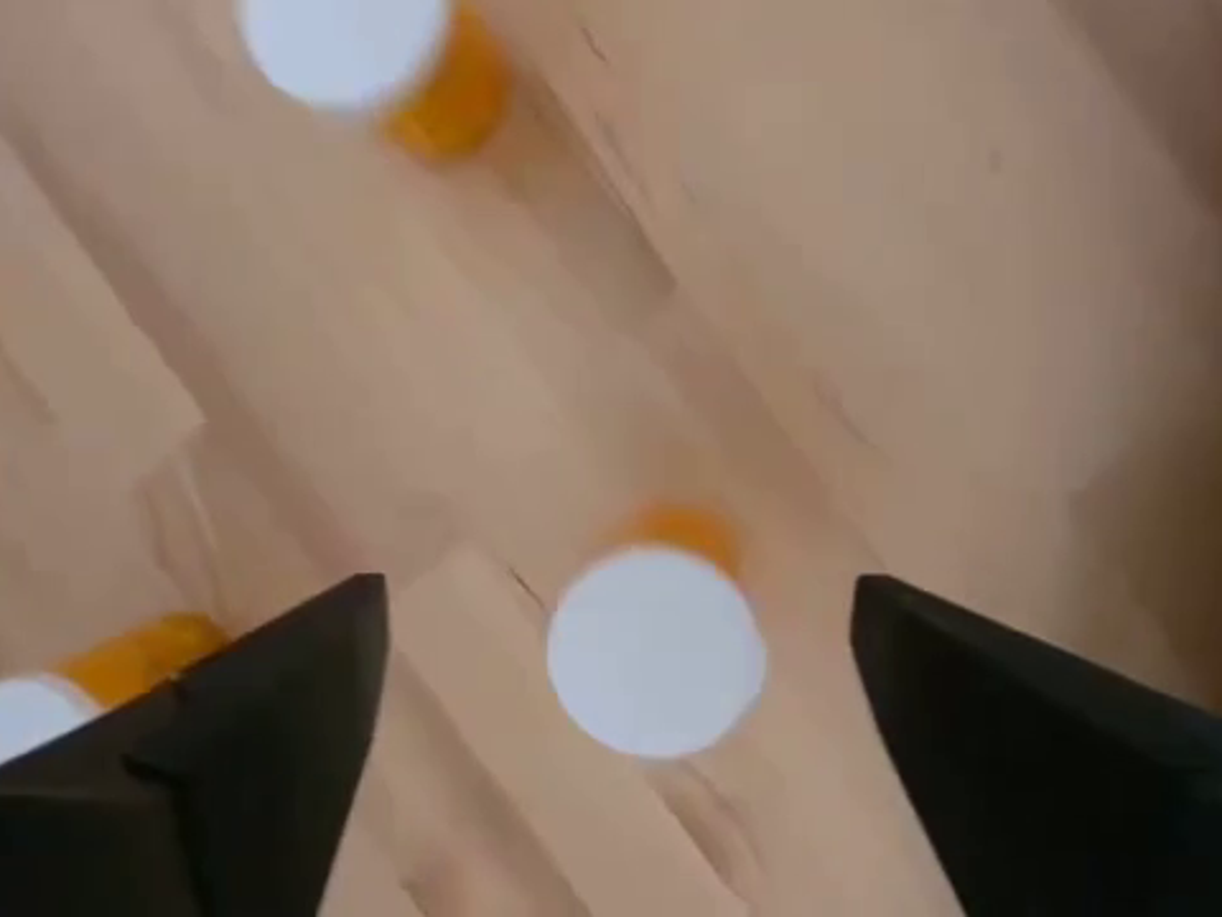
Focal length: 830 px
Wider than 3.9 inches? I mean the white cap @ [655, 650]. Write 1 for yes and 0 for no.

0

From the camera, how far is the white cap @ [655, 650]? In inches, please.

6.7 inches

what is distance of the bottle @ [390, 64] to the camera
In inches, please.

6.5 inches

